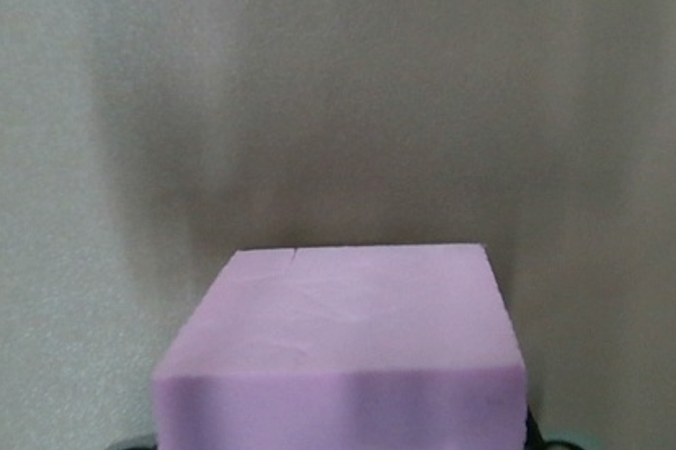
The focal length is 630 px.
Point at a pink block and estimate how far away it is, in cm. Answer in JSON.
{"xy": [340, 388], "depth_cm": 10.4}
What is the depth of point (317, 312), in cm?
12.6
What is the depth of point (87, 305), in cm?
16.1
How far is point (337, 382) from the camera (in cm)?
10.4
